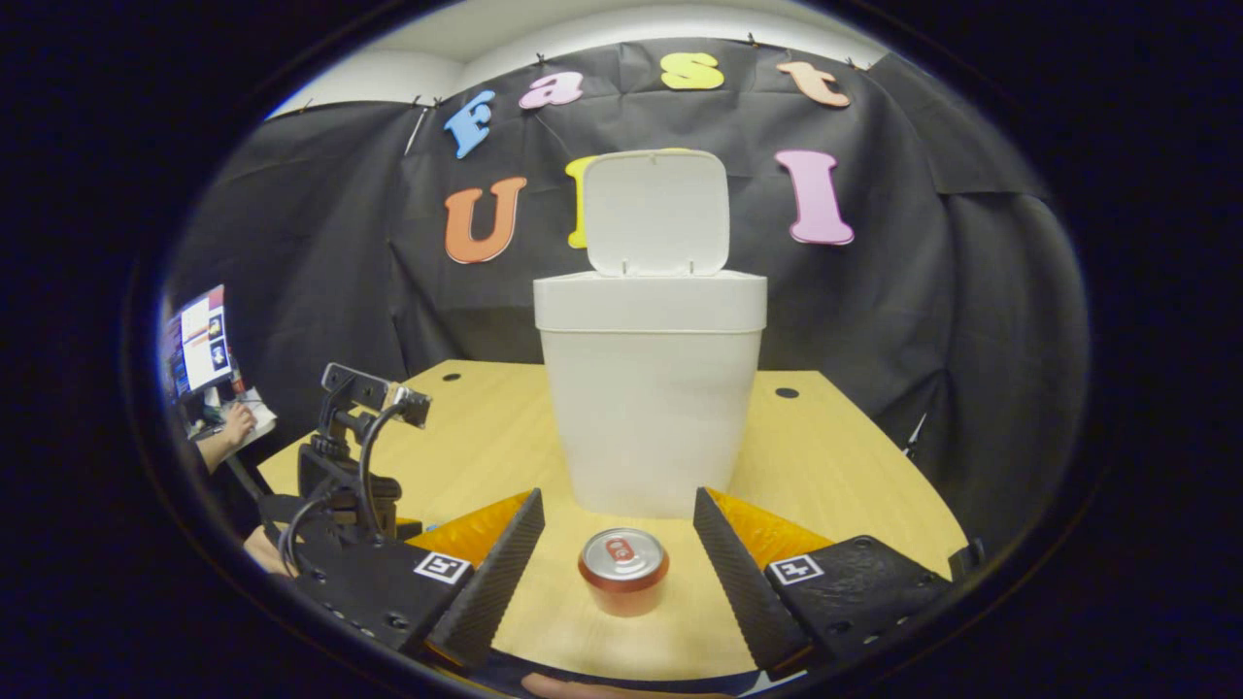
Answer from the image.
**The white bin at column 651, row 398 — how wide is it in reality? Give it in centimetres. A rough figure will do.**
About 18 centimetres.

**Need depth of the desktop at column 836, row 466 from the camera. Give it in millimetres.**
About 359 millimetres.

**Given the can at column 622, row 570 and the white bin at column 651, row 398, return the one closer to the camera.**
The can.

